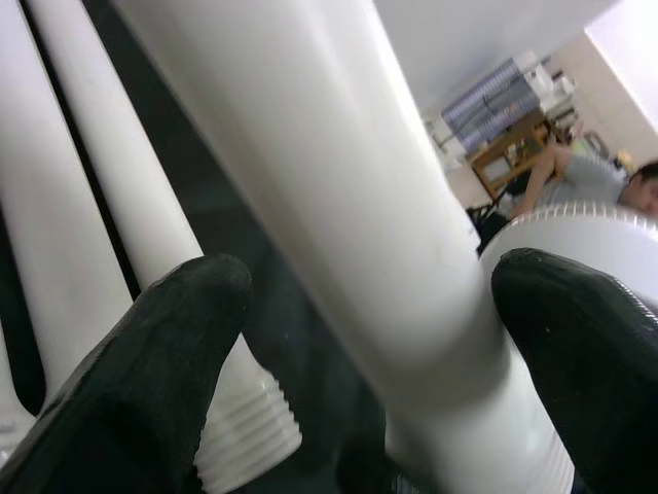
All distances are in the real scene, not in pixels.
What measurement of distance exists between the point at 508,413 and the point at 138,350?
0.248 feet

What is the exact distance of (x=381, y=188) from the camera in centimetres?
7.4

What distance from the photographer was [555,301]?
73 millimetres

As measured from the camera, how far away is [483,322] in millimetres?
85

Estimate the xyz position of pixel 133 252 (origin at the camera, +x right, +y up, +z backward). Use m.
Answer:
(-0.095, -0.003, -0.198)

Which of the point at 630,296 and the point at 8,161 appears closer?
the point at 630,296

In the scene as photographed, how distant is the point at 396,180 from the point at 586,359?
0.04 meters

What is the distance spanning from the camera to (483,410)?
87 millimetres

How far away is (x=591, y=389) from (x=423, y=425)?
3.7cm

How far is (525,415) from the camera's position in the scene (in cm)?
9.4

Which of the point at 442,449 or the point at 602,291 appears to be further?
the point at 442,449

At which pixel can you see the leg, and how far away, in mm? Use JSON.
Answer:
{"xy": [340, 205], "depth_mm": 73}

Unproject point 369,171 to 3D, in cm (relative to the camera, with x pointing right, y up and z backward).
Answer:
(0.6, 1.3, -7.3)

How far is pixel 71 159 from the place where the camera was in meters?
0.20

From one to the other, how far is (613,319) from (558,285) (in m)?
0.01

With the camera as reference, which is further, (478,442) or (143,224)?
(143,224)

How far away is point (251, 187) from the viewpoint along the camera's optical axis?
0.245 feet

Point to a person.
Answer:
(606, 190)

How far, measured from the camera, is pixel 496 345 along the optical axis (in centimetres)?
8.6
